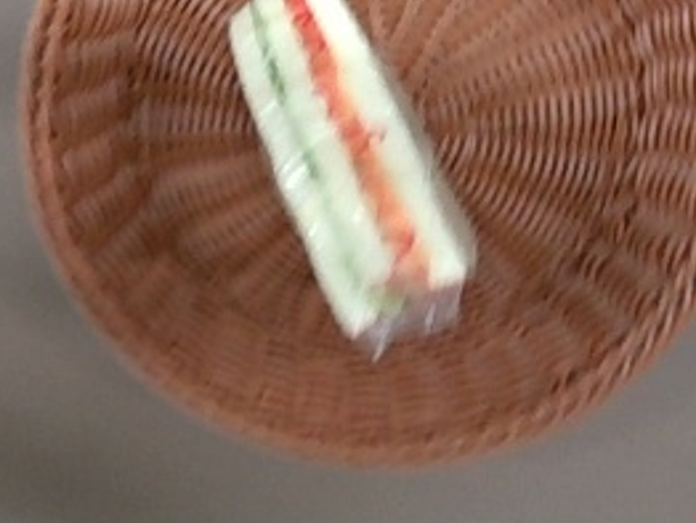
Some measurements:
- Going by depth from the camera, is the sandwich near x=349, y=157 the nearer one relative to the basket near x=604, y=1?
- Yes.
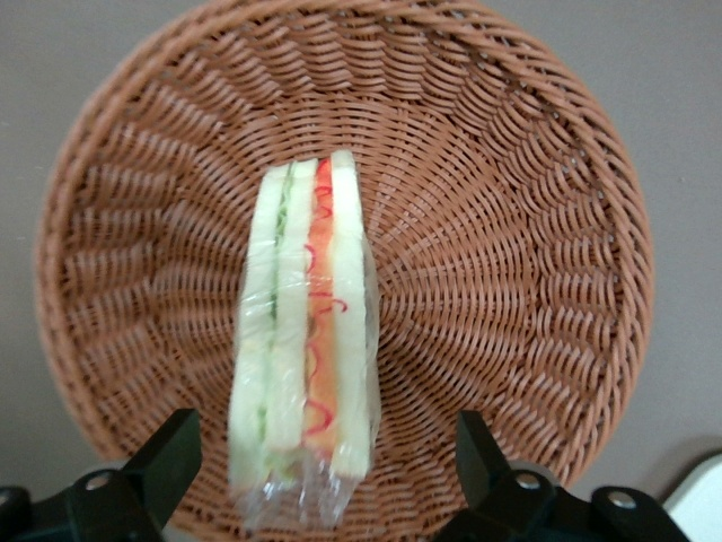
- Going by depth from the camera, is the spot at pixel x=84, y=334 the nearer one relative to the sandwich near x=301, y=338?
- No.
